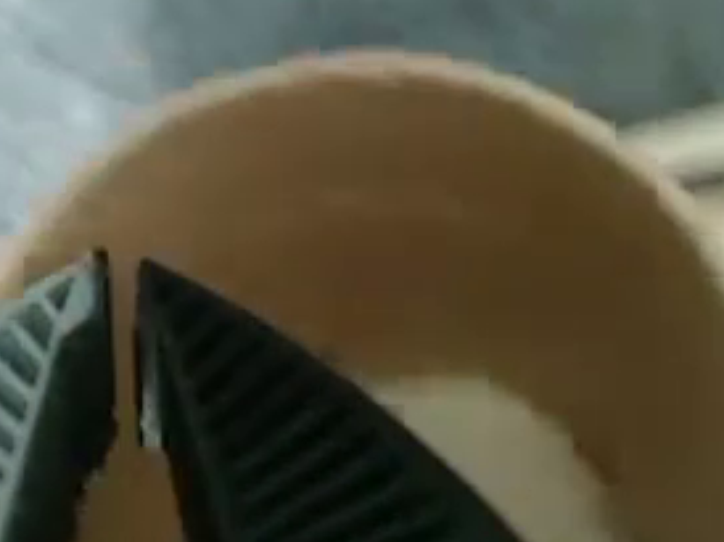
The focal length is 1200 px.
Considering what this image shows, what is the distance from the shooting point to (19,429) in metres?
0.10

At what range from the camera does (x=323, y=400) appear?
107mm

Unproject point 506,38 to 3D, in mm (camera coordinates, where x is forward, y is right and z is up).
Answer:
(141, 17, 27)

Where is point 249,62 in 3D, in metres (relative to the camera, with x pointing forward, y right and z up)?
(0.138, -0.013, 0.024)

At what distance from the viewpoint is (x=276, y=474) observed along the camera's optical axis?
0.325ft

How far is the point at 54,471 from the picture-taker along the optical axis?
0.10m

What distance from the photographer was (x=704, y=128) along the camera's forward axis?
0.506 feet

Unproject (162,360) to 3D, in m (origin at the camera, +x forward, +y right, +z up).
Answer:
(0.115, -0.019, -0.009)

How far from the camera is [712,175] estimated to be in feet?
0.52

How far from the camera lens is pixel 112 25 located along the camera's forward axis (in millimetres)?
131

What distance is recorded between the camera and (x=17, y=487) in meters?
0.09

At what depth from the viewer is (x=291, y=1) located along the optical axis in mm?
133
